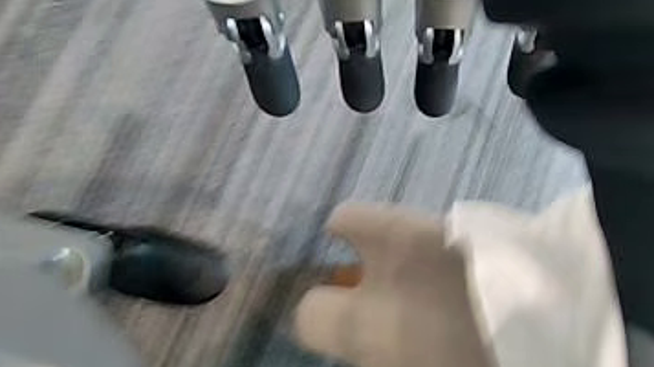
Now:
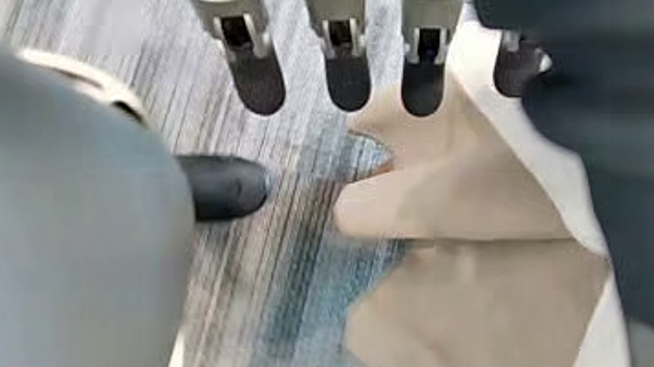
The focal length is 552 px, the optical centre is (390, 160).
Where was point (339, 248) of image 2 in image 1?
[290, 343]
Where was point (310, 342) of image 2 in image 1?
out of view
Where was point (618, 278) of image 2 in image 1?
on the gripper
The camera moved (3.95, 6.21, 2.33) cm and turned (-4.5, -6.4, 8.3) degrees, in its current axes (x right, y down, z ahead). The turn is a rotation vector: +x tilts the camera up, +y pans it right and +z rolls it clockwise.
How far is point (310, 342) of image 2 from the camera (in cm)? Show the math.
Same point in image 1: out of view, so can't triangulate
Depth by eye ≈ 59.9 cm
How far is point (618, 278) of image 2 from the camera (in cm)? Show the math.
Same point in image 1: it moves with the camera, so can't triangulate
Depth by eye ≈ 7.1 cm
